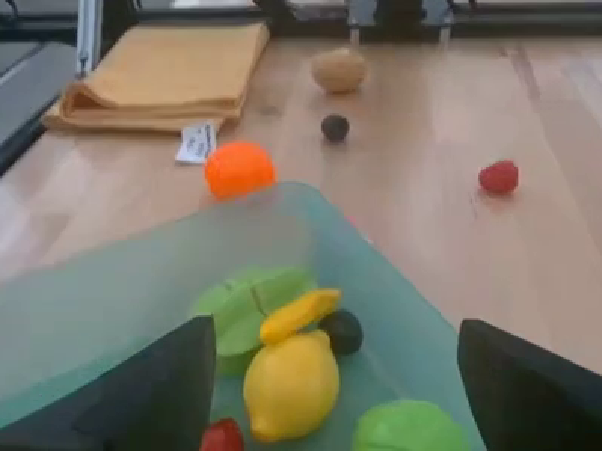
- Does the green ball fall short of being as far from the camera as the tan potato?
- yes
- Ranking the objects by how close they appear to the image's bottom edge, closest first, does the tan potato rank above the green ball?
- no
